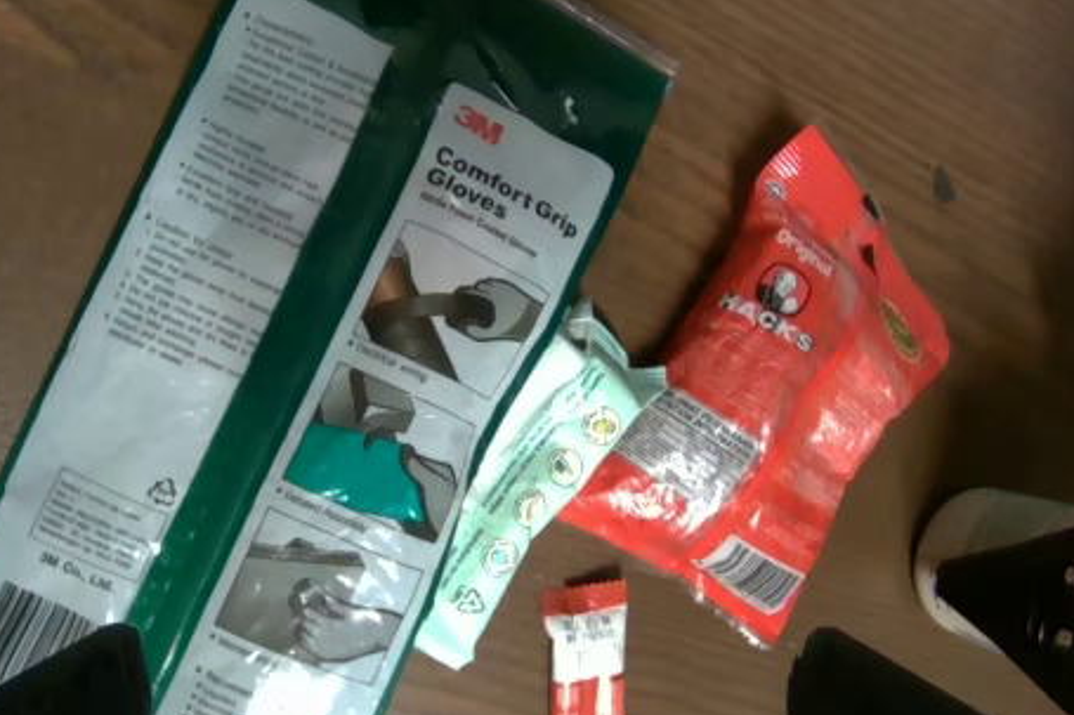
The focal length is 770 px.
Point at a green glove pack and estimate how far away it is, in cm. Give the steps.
Position in the image: (414, 112)
Opposite edges: (79, 309), (462, 492)
Apparent size = √((462 - 79)² + (492 - 309)²) = 424 px
Actual size ≈ 12.7 cm
Distance from the camera = focal length · actual size / apparent size = 770 · 12.7 / 424 = 23.1 cm
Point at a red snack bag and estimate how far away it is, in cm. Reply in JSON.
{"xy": [806, 352], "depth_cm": 26.2}
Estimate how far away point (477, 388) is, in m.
0.234
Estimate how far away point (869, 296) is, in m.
0.275
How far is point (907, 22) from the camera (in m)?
0.312
